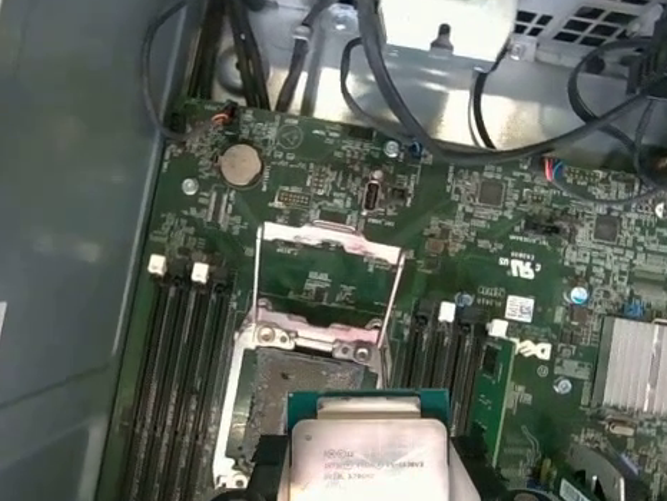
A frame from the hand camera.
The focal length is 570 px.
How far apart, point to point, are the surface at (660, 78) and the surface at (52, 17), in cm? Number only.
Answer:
21.2
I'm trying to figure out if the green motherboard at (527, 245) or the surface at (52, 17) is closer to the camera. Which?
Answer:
surface at (52, 17)
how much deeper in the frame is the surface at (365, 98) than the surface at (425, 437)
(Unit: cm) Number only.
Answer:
13.7
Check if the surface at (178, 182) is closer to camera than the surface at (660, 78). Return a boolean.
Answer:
False
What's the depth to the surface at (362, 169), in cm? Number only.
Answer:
27.8
